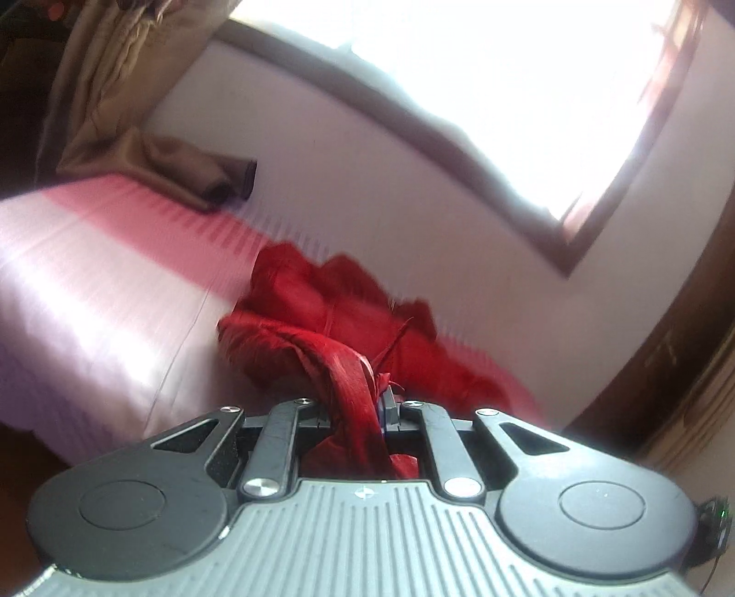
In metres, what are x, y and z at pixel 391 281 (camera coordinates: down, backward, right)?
(-0.064, -0.832, 0.057)

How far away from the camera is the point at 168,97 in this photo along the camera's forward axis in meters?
0.623

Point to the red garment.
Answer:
(340, 317)

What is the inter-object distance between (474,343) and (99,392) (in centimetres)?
86.0

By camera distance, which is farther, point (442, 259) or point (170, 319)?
point (442, 259)

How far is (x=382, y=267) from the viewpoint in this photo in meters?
0.817

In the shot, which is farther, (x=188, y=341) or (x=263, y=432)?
(x=188, y=341)

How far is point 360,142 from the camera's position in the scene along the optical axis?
0.699 m

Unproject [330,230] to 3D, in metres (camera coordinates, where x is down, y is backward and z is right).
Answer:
(-0.179, -0.781, -0.087)

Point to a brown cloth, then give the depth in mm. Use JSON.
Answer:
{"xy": [184, 170], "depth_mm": 571}

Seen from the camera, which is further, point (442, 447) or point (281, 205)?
point (281, 205)

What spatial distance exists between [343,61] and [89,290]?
2.245 ft

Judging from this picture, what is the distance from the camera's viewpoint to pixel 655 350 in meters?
0.944

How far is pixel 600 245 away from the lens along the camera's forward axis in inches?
31.03

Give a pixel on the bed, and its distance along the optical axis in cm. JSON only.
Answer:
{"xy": [92, 294], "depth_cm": 27.6}

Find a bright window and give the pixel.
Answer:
(483, 92)

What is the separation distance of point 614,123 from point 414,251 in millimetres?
703

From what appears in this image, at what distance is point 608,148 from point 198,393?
1.065 m

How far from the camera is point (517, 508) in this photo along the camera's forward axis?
5.2 centimetres

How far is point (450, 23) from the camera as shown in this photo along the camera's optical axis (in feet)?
2.025

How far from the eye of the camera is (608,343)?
36.14 inches
